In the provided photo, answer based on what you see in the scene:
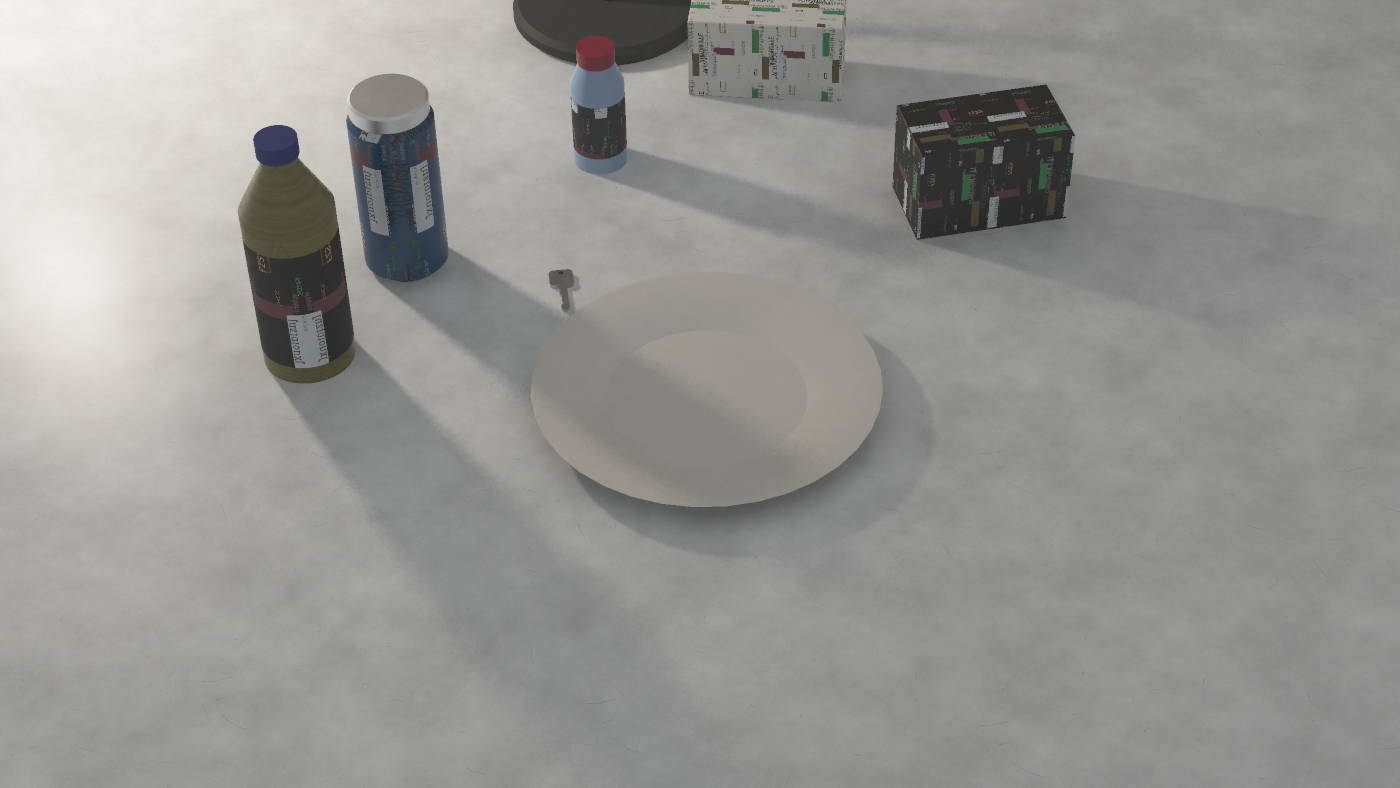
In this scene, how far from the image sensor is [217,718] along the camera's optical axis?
4.967ft

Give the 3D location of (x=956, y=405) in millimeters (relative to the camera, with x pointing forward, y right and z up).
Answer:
(1720, 183, -8)

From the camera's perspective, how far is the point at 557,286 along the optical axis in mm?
1821

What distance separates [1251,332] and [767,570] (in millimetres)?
432

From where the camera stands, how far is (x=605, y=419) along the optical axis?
1706mm

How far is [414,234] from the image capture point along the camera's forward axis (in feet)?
5.89

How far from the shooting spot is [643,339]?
1770mm

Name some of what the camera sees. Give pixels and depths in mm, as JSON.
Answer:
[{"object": "key", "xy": [562, 284], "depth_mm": 1821}, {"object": "plate", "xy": [706, 389], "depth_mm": 1730}]

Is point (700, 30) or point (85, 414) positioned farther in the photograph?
point (700, 30)

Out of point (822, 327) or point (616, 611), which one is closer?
point (616, 611)

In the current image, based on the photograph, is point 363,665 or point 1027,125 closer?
point 363,665

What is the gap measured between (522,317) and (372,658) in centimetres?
34.6

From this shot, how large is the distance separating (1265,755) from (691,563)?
1.282ft

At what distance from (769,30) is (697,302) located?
0.29 m

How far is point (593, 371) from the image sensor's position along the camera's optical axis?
5.709ft

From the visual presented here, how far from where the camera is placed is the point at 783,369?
68.71 inches

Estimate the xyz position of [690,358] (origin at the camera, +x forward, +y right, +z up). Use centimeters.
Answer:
(175.5, -0.7, 2.6)

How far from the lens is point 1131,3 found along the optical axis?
6.893 feet
